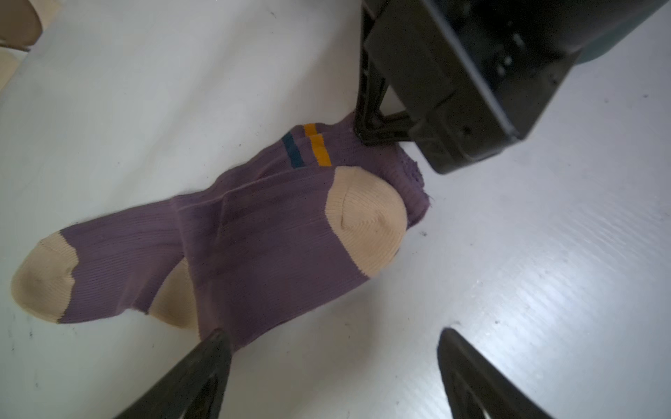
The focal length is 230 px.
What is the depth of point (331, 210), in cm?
14.7
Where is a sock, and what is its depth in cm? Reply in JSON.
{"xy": [292, 239], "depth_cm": 15.1}
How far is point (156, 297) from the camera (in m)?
0.172
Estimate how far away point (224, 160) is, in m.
0.191
